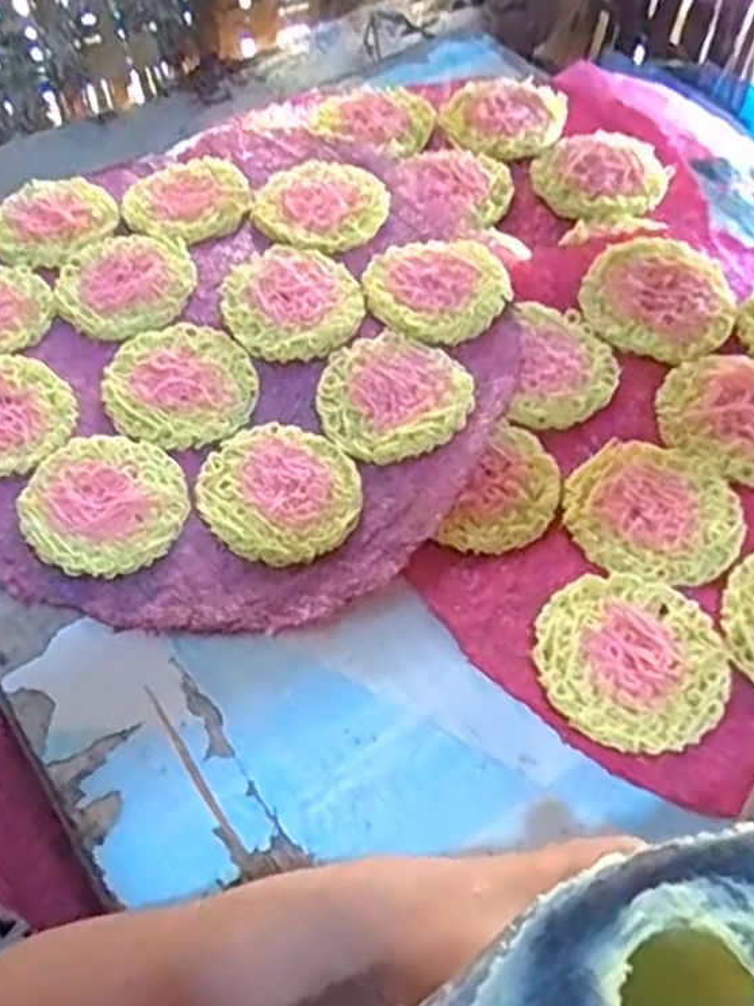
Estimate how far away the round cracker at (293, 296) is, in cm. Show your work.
Edge pixels: (219, 305), (365, 305)
Physical span ≈ 8.1 cm
Span in pixels = 365 − 219 = 146 px
Focal length ≈ 980 px
Depth = focal length × physical span / span in pixels = 980 × 8.1 / 146 = 54.4 cm
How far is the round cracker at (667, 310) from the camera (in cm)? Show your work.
Edge pixels: (577, 301), (736, 301)
Physical span ≈ 8.8 cm
Span in pixels = 736 − 577 = 159 px
Depth = focal length × physical span / span in pixels = 980 × 8.8 / 159 = 54.2 cm
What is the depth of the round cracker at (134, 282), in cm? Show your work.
Edge pixels: (53, 287), (195, 287)
Physical span ≈ 8.2 cm
Span in pixels = 195 − 53 = 142 px
Depth = focal length × physical span / span in pixels = 980 × 8.2 / 142 = 56.6 cm
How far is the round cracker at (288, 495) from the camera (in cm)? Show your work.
Edge pixels: (193, 495), (362, 495)
Physical span ≈ 8.2 cm
Span in pixels = 362 − 193 = 169 px
Depth = focal length × physical span / span in pixels = 980 × 8.2 / 169 = 47.6 cm
